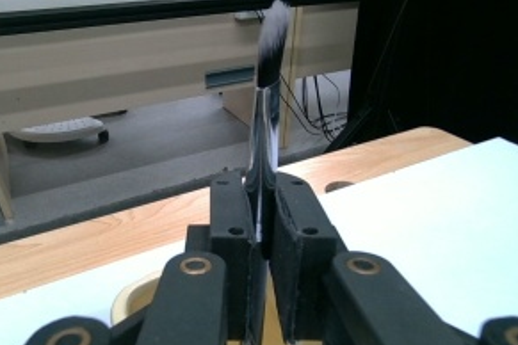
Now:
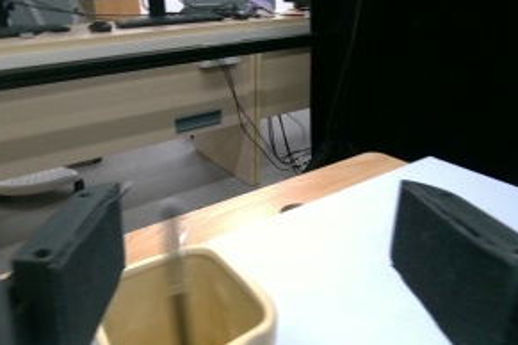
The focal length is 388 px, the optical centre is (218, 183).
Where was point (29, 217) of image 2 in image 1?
[53, 166]
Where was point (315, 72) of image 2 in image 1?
[361, 30]
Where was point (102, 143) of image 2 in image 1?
[129, 94]
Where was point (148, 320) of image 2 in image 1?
hidden
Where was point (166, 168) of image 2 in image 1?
[192, 124]
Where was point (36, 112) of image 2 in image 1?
[63, 59]
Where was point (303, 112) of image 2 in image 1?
[341, 74]
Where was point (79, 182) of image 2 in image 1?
[104, 133]
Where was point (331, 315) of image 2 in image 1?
hidden
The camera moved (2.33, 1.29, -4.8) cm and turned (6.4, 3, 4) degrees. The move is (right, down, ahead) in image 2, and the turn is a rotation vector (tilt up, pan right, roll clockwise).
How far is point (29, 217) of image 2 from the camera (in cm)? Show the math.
In image 1: (53, 166)
Lens distortion: small
Corrected for the turn = (53, 166) rotated by (-6.4, -3, -4) degrees = (29, 222)
Disparity in y = 222 − 217 = 5 px, too small to triangulate
Depth ≈ 169.1 cm
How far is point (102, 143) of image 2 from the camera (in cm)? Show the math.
In image 1: (129, 94)
Lens distortion: small
Corrected for the turn = (129, 94) rotated by (-6.4, -3, -4) degrees = (105, 145)
Disparity in x = 105 − 102 = 3 px, too small to triangulate
Depth ≈ 142.9 cm
